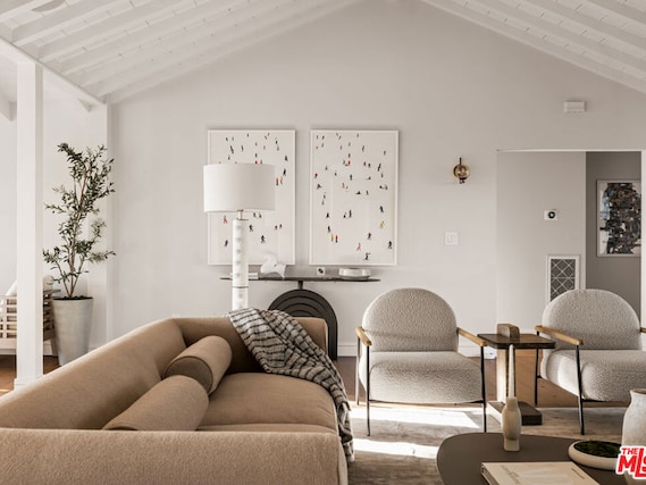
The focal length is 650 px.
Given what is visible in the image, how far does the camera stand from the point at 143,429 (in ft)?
5.46

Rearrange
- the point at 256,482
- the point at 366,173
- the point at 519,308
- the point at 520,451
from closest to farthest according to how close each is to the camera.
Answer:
the point at 256,482
the point at 520,451
the point at 366,173
the point at 519,308

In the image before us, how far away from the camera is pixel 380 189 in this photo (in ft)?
20.7

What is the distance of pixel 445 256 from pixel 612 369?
2697 mm

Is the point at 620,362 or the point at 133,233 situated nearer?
the point at 620,362

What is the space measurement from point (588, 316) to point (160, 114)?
4.25 metres

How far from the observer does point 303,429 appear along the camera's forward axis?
2.41m

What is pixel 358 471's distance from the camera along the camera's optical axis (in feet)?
10.4

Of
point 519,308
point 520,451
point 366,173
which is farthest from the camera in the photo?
point 519,308

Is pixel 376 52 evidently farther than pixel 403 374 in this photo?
Yes

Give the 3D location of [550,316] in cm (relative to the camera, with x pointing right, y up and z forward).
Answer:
(152, -50, 441)

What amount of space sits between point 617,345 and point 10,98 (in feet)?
19.2

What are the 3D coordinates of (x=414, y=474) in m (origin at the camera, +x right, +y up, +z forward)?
(0.44, -1.12, 3.15)

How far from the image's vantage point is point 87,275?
6.30 meters

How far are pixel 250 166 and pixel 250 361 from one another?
1.23m

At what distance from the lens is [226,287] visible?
6.38m

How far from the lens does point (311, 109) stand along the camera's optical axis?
20.8ft

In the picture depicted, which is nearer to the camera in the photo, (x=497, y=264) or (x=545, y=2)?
(x=545, y=2)

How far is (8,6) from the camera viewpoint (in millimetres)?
3867

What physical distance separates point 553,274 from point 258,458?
23.4 ft

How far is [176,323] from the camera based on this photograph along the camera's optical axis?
360 cm

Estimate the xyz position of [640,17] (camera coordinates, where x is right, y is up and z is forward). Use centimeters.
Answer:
(236, 167, 489)

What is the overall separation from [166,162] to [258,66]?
1.30 meters
